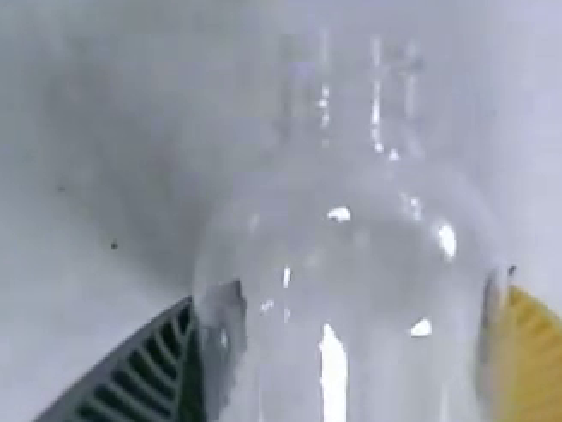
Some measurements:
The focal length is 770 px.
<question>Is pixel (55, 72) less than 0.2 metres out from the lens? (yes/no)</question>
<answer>Yes.</answer>
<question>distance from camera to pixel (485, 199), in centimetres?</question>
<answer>The depth is 13.6 centimetres.</answer>
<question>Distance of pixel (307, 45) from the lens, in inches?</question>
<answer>Pixel (307, 45) sits about 4.9 inches away.</answer>
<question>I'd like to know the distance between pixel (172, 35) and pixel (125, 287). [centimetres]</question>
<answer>It's about 4.2 centimetres.</answer>
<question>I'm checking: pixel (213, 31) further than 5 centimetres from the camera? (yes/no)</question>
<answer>Yes.</answer>
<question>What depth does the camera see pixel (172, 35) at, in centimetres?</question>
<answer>Approximately 12.0 centimetres.</answer>
